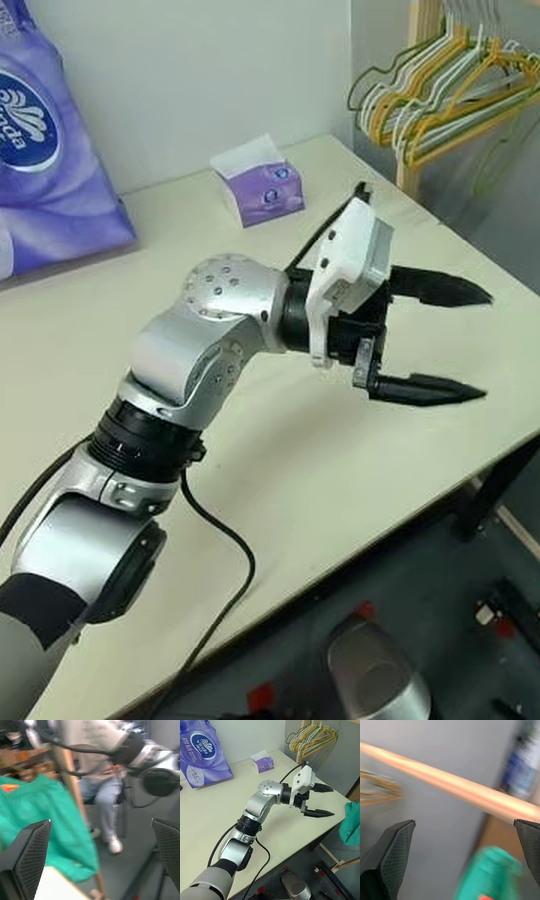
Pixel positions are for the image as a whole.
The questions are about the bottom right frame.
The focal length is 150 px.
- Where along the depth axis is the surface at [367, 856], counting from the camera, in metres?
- That's 0.063 m.
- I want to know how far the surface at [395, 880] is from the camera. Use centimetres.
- It's about 7.0 cm away.
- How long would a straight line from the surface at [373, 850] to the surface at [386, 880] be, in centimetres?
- The distance is about 1.4 cm.
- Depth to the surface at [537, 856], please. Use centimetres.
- Approximately 7.8 cm.
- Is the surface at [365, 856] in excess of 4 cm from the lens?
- Yes
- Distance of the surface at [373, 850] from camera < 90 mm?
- Yes
